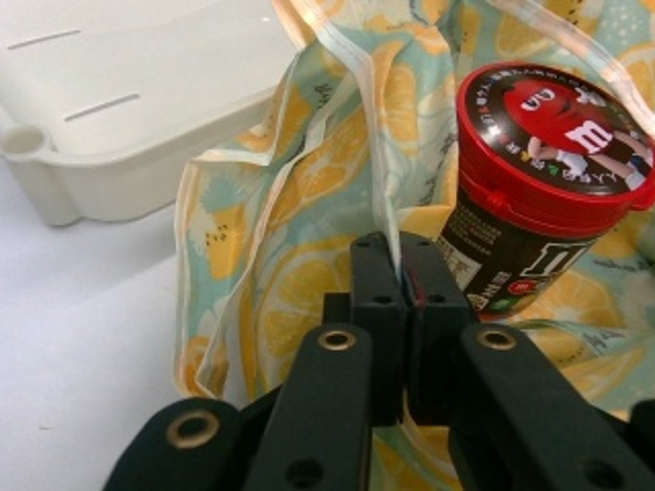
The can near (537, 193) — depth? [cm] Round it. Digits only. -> 12
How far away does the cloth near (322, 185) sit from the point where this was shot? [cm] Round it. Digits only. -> 12
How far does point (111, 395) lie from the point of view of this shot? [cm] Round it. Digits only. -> 14
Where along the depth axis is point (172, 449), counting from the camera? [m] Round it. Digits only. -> 0.06
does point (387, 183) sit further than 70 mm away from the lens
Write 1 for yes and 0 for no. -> 1
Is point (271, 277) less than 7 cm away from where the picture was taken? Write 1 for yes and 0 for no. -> 0
